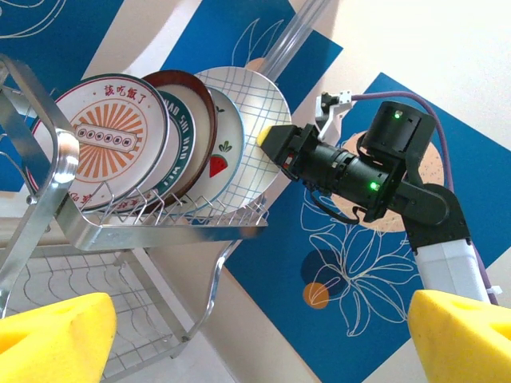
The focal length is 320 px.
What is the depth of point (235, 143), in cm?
44.5
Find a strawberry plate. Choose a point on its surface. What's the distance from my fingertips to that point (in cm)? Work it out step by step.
Where the fingertips would meet: at (261, 307), depth ≈ 9.4 cm
Strawberry plate: at (217, 175), depth ≈ 44.4 cm
Ahead = object depth - fingertip depth = 44.4 - 9.4 = 35.0 cm
Right of the fingertips ≈ -5.6 cm
Down from the fingertips ≈ -5.6 cm
Distance = sqrt(ahead^2 + right^2 + down^2) = sqrt(35.0^2 + (-5.6)^2 + (-5.6)^2) = 35.9 cm
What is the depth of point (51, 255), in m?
0.618
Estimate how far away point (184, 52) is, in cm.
62.2
